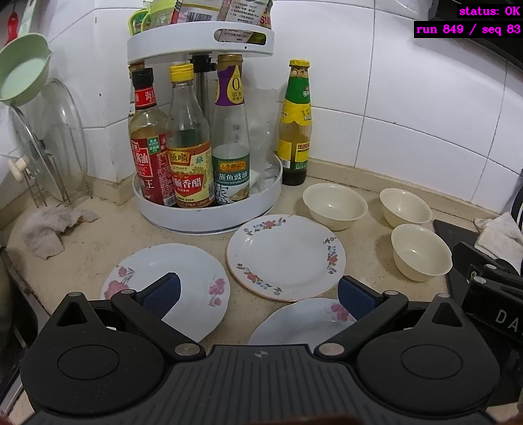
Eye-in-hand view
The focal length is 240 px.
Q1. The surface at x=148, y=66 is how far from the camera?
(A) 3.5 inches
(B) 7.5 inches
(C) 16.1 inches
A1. C

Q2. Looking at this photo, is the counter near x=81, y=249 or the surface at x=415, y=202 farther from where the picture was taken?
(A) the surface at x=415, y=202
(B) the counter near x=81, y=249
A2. A

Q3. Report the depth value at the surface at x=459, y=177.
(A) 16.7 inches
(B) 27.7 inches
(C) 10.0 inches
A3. A

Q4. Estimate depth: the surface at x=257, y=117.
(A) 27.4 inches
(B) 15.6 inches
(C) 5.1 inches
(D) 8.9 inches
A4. B

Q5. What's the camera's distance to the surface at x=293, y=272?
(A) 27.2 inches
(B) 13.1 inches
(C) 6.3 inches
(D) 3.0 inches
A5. B

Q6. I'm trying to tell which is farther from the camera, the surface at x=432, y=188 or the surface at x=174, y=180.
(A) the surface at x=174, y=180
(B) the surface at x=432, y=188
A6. B

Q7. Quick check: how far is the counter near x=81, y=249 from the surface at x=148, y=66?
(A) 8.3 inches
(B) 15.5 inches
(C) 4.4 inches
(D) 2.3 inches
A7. B

